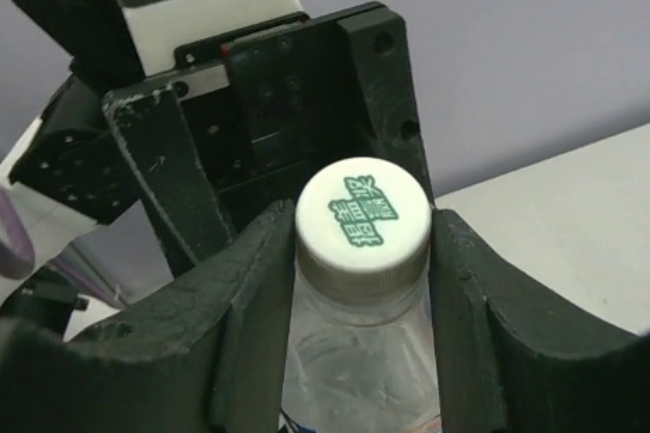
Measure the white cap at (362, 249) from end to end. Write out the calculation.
Physical size ~ 3.2 cm
Opposite edges: (362, 158), (362, 304)
Size in pixels = 304 - 158 = 146 px
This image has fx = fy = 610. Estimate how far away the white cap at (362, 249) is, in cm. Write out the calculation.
Distance = focal length * physical size / size in pixels = 610 * 3.2 / 146 = 13.4 cm
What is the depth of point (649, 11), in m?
0.740
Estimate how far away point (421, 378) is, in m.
0.152
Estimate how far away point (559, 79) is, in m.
0.768
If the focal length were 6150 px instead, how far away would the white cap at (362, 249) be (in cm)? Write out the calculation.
Distance = focal length * physical size / size in pixels = 6150 * 3.2 / 146 = 134.8 cm
